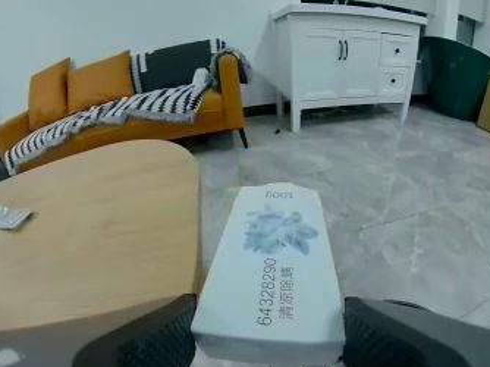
Q1. How wide must the gripper open to fit around the tissue pack?
1) 0.017 m
2) 0.060 m
3) 0.026 m
4) 0.039 m
A1. 2

Q2. Find the depth of the tissue pack.
1) 0.104 m
2) 0.050 m
A2. 1

